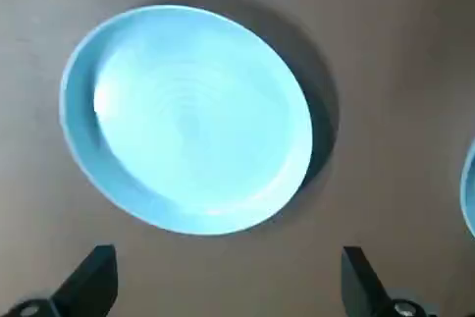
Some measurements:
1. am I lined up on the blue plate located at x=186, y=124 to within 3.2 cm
No.
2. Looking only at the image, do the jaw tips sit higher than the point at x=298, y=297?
Yes.
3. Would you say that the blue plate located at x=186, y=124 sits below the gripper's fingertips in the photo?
No.
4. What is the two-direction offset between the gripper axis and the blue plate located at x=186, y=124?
Left 4.3 cm, then up 3.2 cm.
